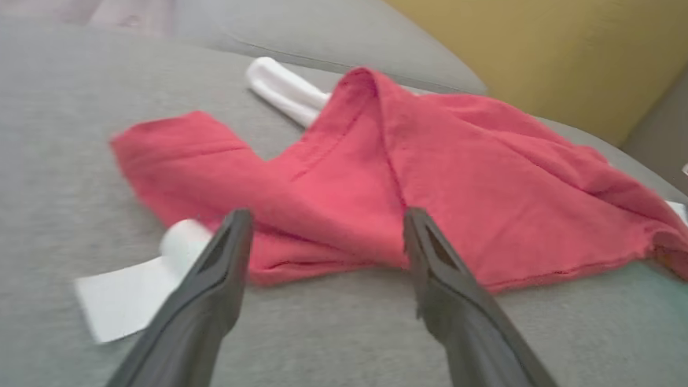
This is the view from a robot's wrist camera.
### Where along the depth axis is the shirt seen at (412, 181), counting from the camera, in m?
0.199

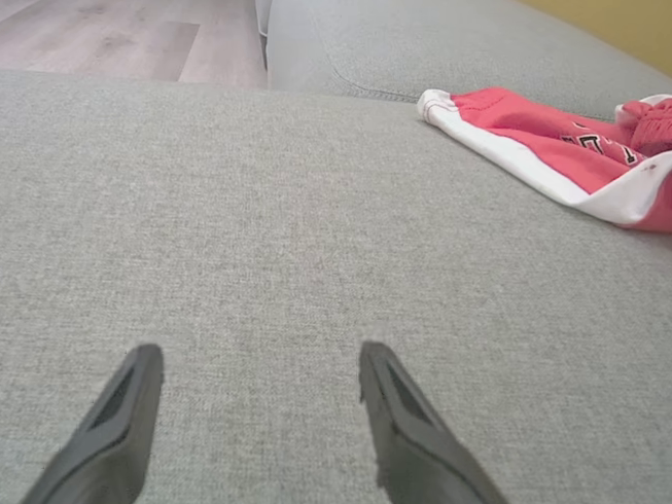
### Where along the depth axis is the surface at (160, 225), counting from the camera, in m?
0.201

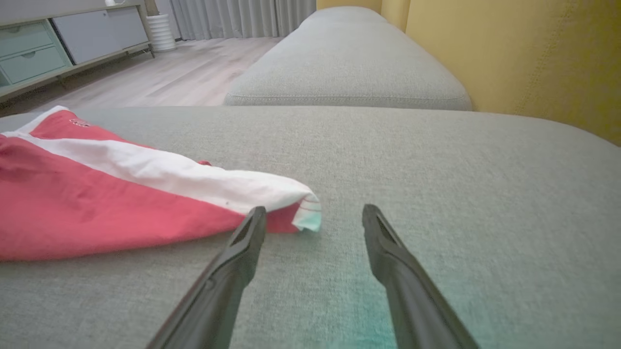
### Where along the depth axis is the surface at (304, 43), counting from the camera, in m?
0.744

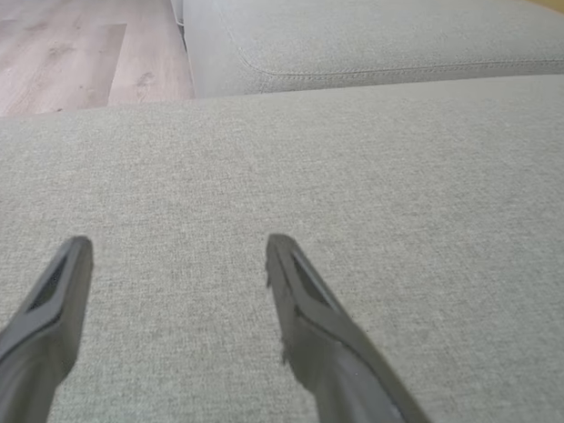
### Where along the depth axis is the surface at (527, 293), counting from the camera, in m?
0.201

